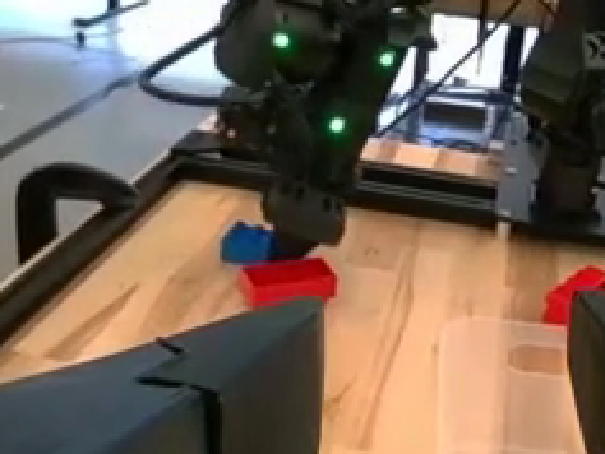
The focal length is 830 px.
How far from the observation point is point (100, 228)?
690 mm

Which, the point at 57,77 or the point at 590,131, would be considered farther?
the point at 57,77

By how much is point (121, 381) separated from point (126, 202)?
66.2cm

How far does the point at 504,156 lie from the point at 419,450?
432 mm

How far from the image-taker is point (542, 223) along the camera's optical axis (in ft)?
2.397

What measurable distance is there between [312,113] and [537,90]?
9.21 inches

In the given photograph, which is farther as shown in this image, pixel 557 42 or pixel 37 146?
pixel 37 146

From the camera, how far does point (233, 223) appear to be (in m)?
0.741

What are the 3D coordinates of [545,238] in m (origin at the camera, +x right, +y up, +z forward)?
(0.223, -0.010, 0.743)

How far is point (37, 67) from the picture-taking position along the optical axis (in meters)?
3.843

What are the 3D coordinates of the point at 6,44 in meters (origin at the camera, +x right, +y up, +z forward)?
(-1.436, 0.898, 4.122)

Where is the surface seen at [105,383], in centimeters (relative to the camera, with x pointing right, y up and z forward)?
(-1.5, -1.2, 6.7)

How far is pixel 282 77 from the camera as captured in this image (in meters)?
0.563

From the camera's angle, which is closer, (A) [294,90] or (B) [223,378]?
(B) [223,378]

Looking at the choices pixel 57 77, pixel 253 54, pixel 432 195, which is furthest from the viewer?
pixel 57 77

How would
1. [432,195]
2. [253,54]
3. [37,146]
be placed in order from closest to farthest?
[253,54]
[432,195]
[37,146]

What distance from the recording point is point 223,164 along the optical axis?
81.8 cm

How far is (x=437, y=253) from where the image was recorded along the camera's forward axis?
71.0cm

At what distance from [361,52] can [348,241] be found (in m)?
0.201

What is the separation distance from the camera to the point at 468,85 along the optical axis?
3.061m

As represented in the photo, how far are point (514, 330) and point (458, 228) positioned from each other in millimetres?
174

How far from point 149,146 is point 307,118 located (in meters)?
2.571

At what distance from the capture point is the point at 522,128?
89.8 cm
